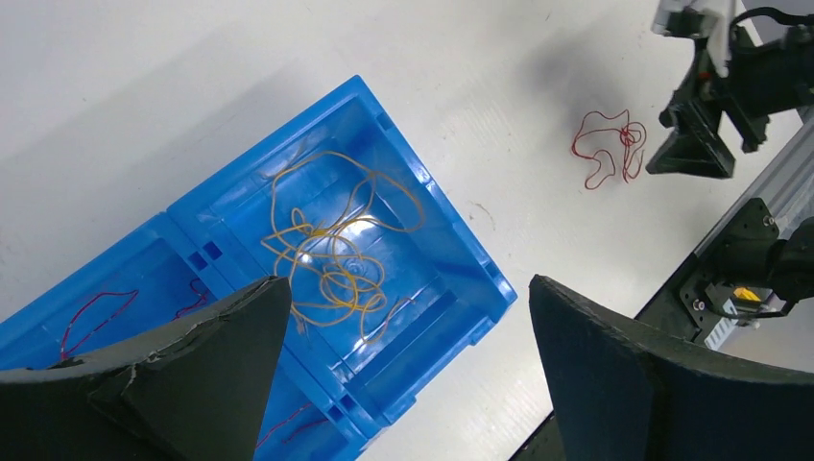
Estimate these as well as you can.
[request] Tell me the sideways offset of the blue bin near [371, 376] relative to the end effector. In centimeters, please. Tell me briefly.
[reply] It comes to 3.8 centimetres left.
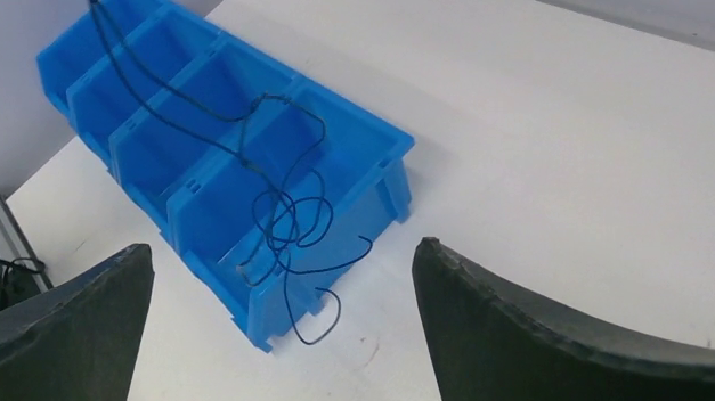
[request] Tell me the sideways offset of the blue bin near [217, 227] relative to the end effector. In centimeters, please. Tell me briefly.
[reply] It comes to 7.7 centimetres left.
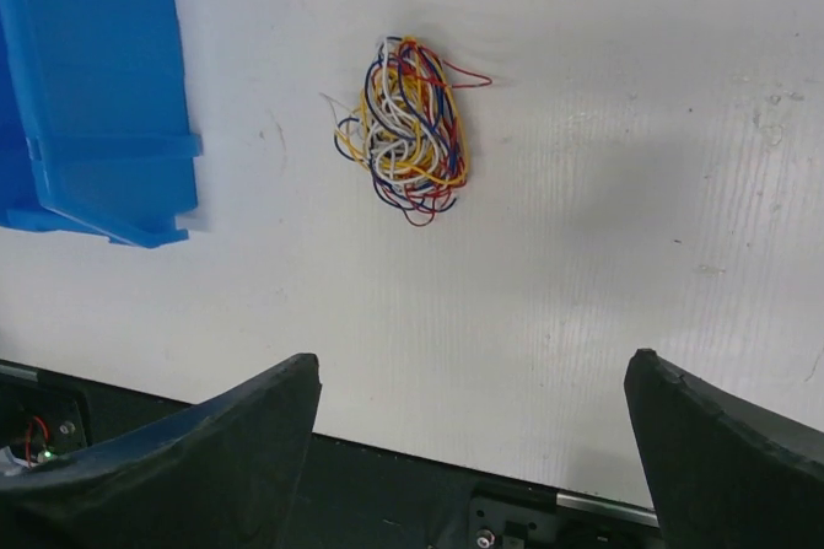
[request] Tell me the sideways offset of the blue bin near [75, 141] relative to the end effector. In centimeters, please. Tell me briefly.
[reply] It comes to 22.9 centimetres left.
